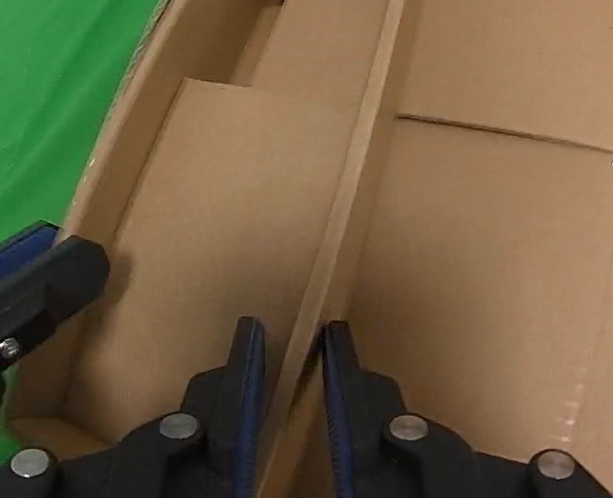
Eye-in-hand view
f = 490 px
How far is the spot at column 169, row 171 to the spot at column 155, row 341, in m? 0.06 m
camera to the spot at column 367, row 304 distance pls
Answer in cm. 17 cm
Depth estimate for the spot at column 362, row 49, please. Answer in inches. 7 in
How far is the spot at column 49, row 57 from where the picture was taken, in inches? 14 in
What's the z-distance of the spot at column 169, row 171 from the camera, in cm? 17 cm
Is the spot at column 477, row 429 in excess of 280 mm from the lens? no
